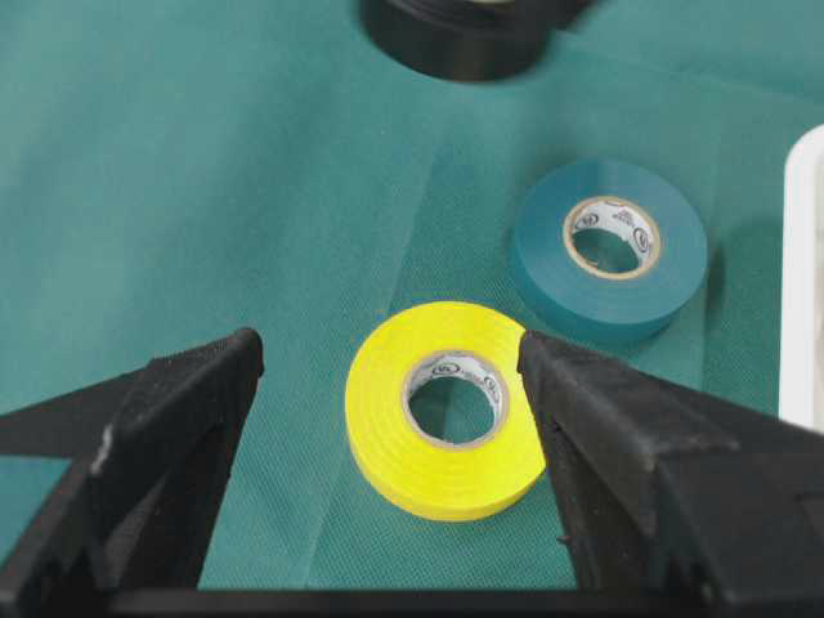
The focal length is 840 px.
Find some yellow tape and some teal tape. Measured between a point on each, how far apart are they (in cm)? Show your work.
Yellow tape: at (442, 482), depth: about 26.9 cm
Teal tape: at (619, 198), depth: about 32.7 cm
Difference across the image: about 12.3 cm
Depth difference = 32.7 - 26.9 = 5.8 cm
Distance = sqrt(difference across the image^2 + depth difference^2) = sqrt(12.3^2 + 5.8^2) = 13.6 cm
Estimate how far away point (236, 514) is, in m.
0.281
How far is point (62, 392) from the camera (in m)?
0.298
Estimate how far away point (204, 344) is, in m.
0.310
